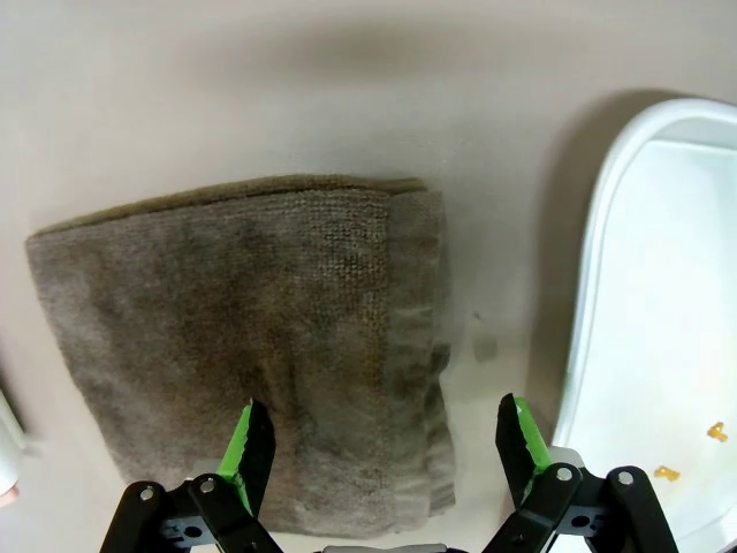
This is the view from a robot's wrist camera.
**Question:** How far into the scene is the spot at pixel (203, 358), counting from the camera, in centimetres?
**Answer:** 15.1 centimetres.

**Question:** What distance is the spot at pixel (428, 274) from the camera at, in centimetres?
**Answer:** 13.7 centimetres.

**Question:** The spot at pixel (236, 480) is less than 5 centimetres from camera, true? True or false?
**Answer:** False.

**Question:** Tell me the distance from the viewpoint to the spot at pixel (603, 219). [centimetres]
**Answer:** 11.9 centimetres.

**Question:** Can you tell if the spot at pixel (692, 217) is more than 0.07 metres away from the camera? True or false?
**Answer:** True.

